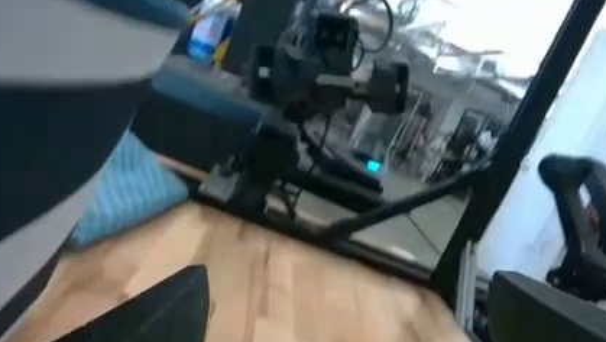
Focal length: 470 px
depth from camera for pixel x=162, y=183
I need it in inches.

It's 27.1 inches away.

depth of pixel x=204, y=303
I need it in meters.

0.100 meters.

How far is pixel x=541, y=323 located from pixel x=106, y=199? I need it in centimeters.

It's about 54.9 centimeters.

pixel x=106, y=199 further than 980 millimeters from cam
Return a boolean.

false

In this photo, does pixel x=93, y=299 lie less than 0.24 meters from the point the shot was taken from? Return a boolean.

false

